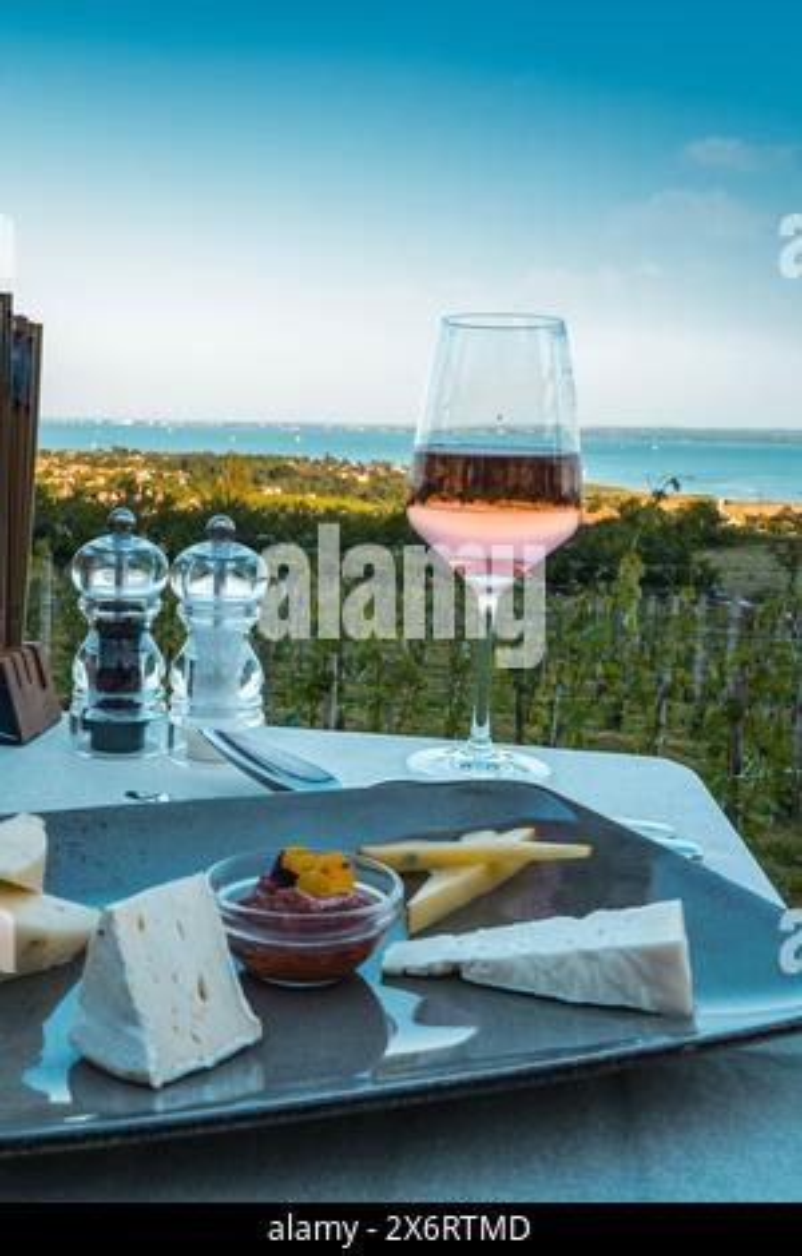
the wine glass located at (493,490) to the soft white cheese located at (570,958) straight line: 324 mm
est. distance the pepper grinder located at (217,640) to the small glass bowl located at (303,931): 418 mm
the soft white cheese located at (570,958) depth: 778 mm
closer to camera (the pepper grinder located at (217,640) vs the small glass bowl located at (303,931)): The small glass bowl
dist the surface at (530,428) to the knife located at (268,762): 198 mm
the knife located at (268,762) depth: 1053 mm
